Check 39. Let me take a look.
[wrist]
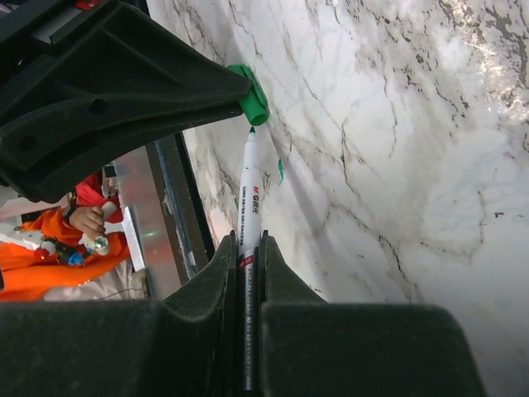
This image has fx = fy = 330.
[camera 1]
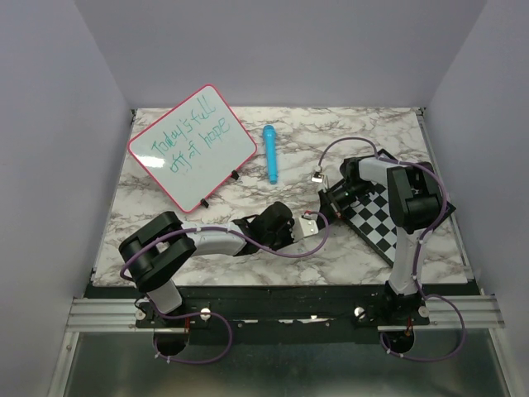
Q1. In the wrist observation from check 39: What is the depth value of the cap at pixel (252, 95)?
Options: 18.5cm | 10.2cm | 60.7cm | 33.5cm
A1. 18.5cm

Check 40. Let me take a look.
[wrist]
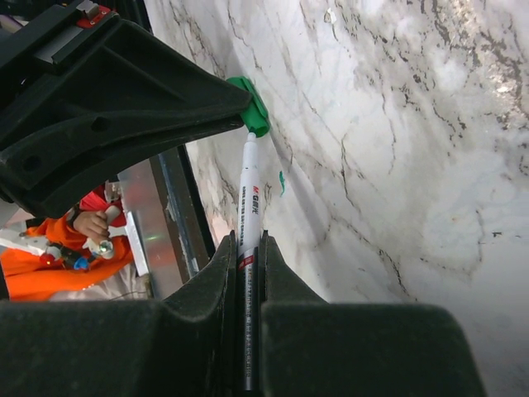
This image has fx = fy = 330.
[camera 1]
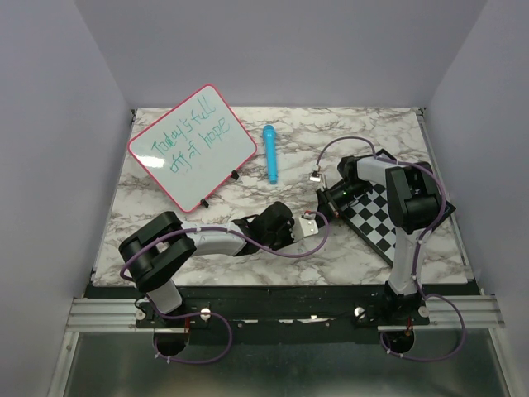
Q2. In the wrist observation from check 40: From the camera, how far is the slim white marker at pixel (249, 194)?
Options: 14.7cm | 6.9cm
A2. 14.7cm

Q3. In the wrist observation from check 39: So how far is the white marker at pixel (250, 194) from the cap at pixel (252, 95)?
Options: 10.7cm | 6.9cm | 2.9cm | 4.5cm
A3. 6.9cm

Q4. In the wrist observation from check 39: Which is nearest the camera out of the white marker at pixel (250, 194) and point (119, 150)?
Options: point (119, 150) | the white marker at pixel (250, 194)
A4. the white marker at pixel (250, 194)

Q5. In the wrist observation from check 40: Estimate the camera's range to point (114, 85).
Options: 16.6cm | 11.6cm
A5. 16.6cm

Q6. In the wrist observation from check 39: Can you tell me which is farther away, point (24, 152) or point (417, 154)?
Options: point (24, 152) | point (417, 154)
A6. point (24, 152)

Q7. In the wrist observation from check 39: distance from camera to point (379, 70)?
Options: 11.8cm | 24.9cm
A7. 11.8cm

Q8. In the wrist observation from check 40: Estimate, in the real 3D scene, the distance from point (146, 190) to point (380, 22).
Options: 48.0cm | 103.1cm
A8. 48.0cm

